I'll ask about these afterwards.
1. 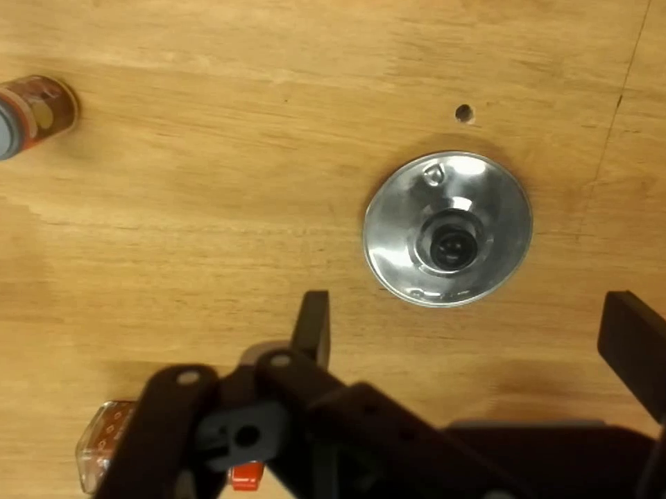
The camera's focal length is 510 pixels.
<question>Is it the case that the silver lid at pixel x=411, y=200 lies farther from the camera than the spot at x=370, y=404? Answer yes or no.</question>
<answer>yes</answer>
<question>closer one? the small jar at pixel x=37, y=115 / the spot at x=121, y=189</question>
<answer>small jar at pixel x=37, y=115</answer>
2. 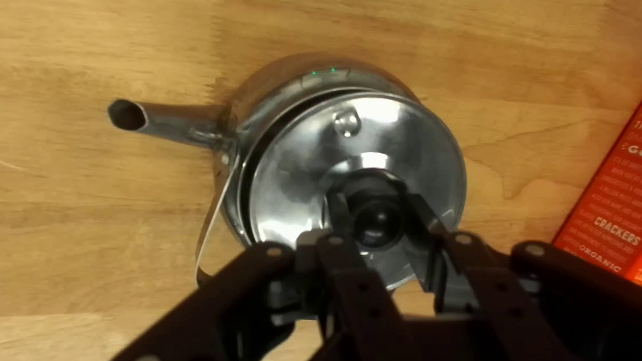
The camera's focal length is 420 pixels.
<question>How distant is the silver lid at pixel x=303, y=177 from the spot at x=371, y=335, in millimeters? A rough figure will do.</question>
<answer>97</answer>
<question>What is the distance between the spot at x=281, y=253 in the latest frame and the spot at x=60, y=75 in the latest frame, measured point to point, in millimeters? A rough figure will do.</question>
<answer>168</answer>
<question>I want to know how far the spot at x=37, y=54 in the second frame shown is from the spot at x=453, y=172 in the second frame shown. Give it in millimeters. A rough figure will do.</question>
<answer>206</answer>
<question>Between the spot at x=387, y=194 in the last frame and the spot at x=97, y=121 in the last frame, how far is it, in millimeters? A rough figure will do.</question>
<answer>161</answer>
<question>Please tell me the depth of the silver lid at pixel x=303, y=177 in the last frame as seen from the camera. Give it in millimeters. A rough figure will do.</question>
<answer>171</answer>
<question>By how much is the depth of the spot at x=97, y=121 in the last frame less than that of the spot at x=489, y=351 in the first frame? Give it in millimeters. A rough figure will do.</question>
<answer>104</answer>
